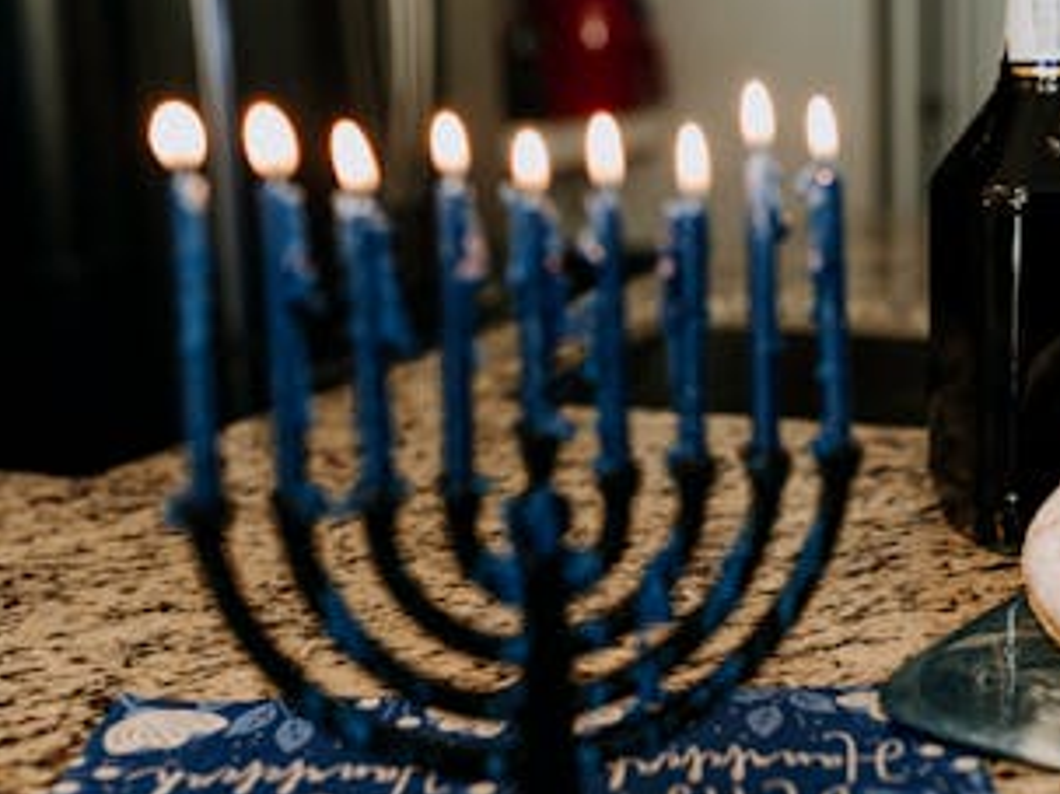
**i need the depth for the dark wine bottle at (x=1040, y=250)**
Around 43.3 in

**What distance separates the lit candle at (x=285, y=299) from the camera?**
Around 30.1 in

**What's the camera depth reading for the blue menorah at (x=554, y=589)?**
Around 31.8 in

